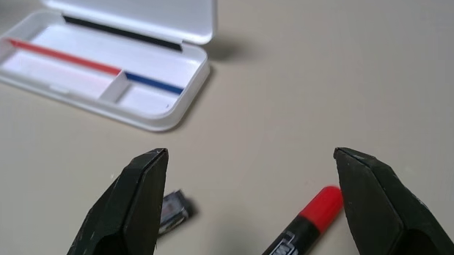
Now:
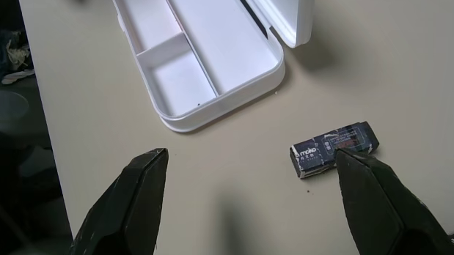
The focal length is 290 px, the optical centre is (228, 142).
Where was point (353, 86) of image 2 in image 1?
[173, 161]
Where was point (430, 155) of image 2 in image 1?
[232, 207]
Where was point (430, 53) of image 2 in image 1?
[227, 127]
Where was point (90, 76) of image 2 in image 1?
out of view
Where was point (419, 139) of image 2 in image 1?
[223, 196]
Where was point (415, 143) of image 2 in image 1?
[220, 200]
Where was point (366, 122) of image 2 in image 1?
[178, 190]
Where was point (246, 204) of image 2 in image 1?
out of view
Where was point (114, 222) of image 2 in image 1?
on the gripper
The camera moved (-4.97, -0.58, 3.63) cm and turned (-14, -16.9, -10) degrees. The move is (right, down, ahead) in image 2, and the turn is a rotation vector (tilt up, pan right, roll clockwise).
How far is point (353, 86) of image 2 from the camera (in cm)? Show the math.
In image 1: (173, 161)
Lens distortion: small
With the camera's turn undone = (173, 161) rotated by (14, 16.9, 10) degrees = (263, 87)
Shift in x = 263 - 353 = -90 px
Pixels from centre = 263 - 228 = 35 px
Depth = (focal length * move right - pixels from centre * move ahead) / shift = (290 * (-4.97) - 35 * 3.63) / (-90) = (-1441.3 - 127.05) / (-90) = -1568.35 / (-90) = 17.4 cm
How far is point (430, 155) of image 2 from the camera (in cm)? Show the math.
In image 1: (232, 207)
Lens distortion: small
With the camera's turn undone = (232, 207) rotated by (14, 16.9, 10) degrees = (314, 144)
Shift in x = 314 - 430 = -116 px
Pixels from centre = 314 - 228 = 86 px
Depth = (focal length * move right - pixels from centre * move ahead) / shift = (290 * (-4.97) - 86 * 3.63) / (-116) = (-1441.3 - 312.18) / (-116) = -1753.48 / (-116) = 15.1 cm
